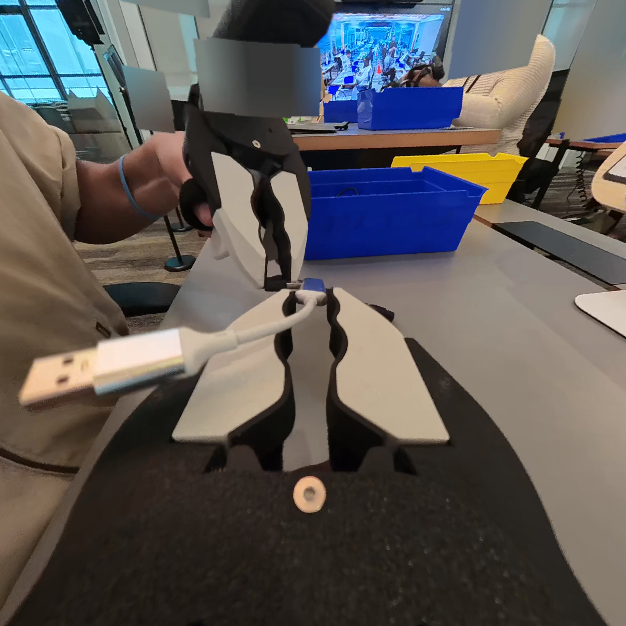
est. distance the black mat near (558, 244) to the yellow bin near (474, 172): 25.7 cm
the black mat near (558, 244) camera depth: 47.7 cm
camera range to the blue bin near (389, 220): 40.6 cm
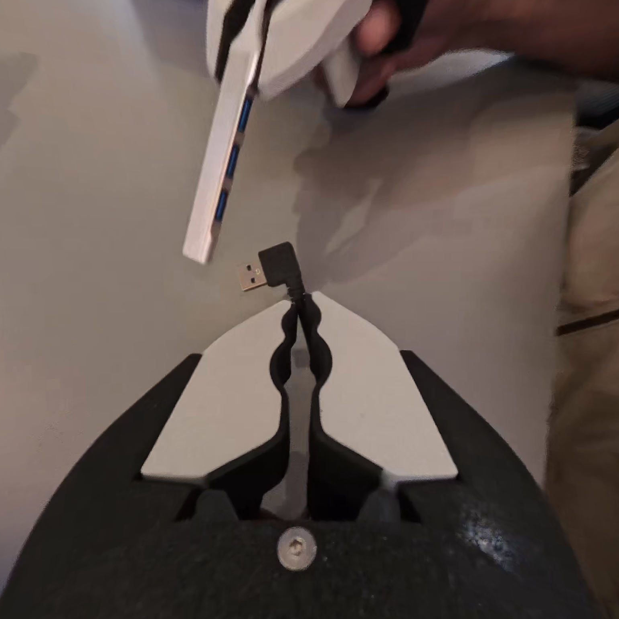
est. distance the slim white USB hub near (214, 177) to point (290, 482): 16.1 cm
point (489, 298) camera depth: 21.1 cm
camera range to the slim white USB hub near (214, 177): 13.9 cm
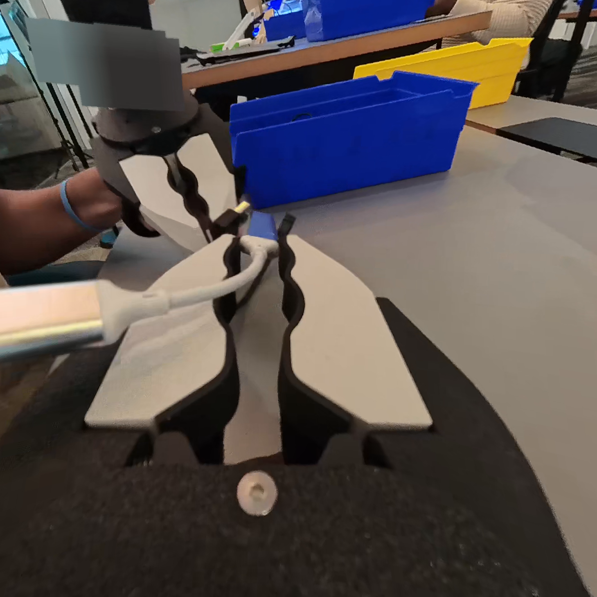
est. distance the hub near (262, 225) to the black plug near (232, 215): 3.9 cm
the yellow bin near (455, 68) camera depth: 59.0 cm
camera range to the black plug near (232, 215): 17.7 cm
